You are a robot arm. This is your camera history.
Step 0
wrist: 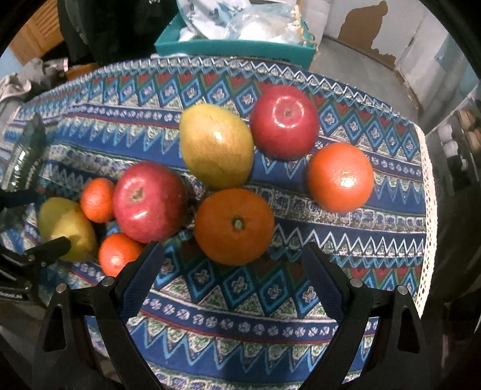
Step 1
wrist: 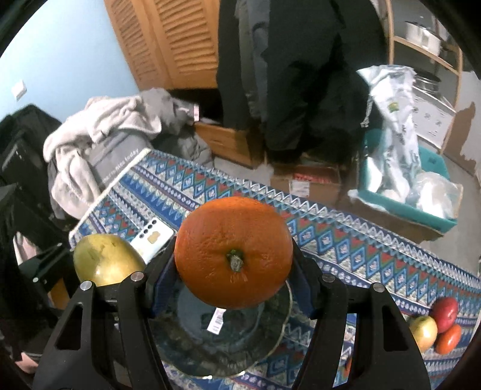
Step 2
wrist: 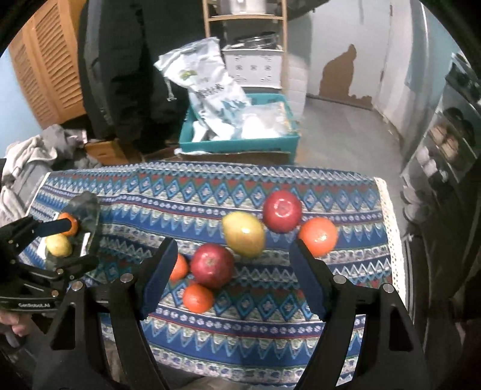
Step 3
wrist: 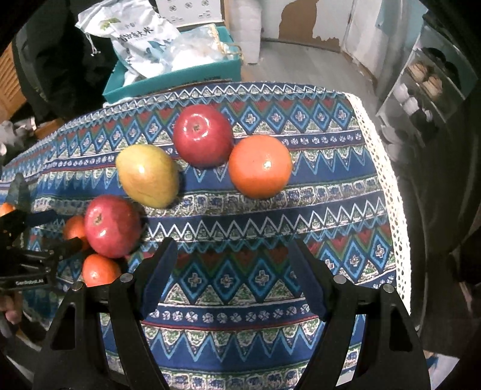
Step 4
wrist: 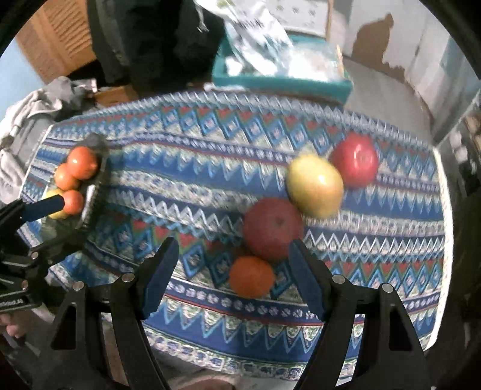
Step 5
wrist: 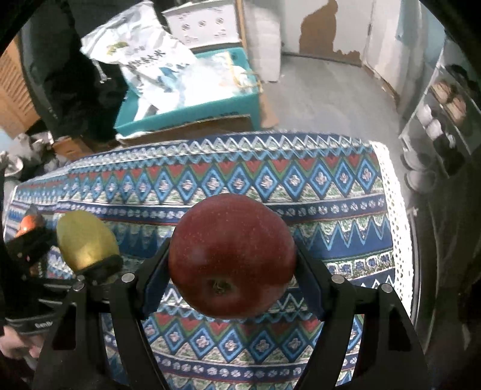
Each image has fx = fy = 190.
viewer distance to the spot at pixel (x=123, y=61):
11.6 in.
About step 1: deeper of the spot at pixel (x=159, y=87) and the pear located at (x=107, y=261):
The spot at pixel (x=159, y=87).
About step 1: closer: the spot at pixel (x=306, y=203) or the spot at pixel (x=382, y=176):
The spot at pixel (x=306, y=203).
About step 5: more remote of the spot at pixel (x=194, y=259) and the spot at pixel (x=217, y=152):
The spot at pixel (x=217, y=152).
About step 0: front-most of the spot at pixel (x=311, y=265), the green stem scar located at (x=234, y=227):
The spot at pixel (x=311, y=265).
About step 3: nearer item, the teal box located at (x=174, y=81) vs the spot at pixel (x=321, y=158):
The spot at pixel (x=321, y=158).
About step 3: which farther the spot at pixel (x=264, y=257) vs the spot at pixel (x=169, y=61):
The spot at pixel (x=169, y=61).
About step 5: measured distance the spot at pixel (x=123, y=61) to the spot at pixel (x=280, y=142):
16.1 in.
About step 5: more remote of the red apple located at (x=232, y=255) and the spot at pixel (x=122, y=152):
The spot at pixel (x=122, y=152).
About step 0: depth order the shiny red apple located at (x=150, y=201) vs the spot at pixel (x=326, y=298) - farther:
The shiny red apple located at (x=150, y=201).
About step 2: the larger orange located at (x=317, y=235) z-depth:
10.3 in.
